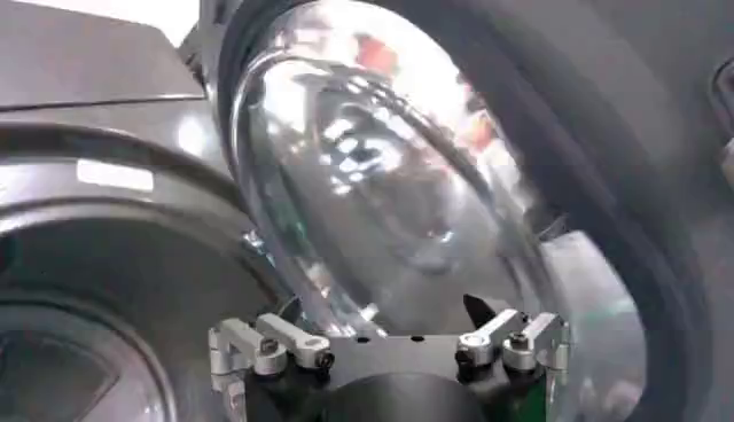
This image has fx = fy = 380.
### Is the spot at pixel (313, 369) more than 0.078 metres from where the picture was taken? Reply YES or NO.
YES

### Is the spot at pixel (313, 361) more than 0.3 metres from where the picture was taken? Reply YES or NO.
NO

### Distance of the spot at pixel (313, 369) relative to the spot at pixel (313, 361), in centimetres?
approximately 0.3 centimetres

